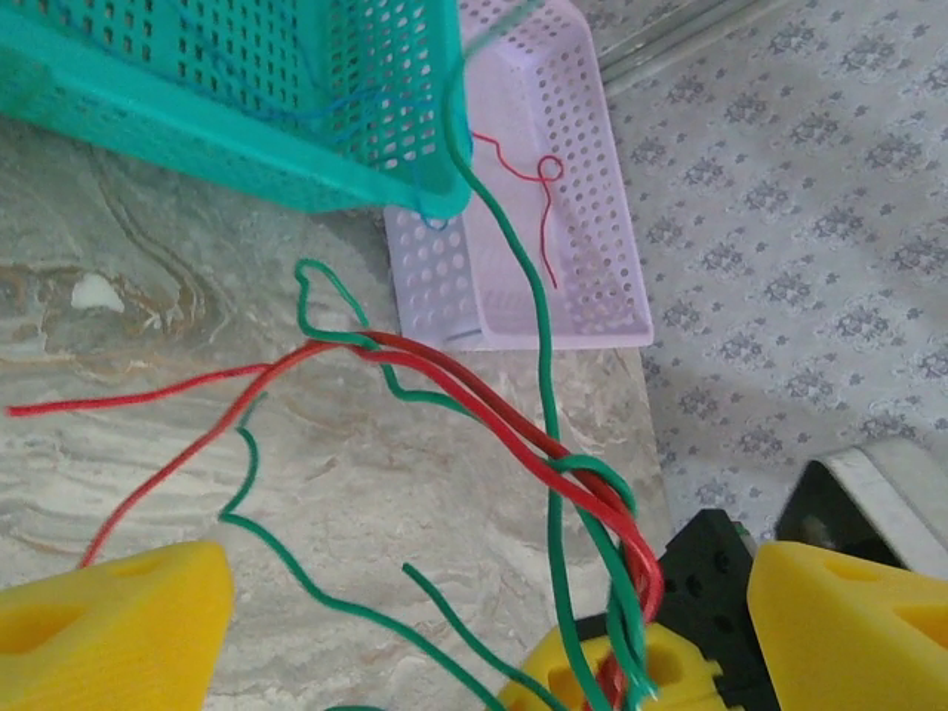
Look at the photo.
The small white scrap is located 26 cm from the end effector's fingertips.
The alignment correction needed for the teal basket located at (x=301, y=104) in the tool frame is 12 cm left and 6 cm up.
Projected onto the approach axis, the distance from the fingertips to the teal basket comes to 34 cm.
